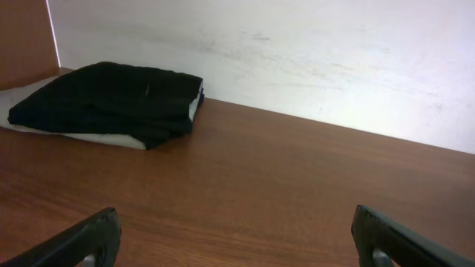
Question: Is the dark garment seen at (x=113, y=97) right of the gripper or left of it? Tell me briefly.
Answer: The dark garment seen at (x=113, y=97)? left.

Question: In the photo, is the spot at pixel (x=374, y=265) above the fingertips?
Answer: No.

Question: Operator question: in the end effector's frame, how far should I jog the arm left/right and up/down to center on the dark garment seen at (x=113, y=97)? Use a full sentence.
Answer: Move the gripper 221 mm to the left and 56 mm down.

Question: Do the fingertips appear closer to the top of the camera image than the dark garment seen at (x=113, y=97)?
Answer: No.

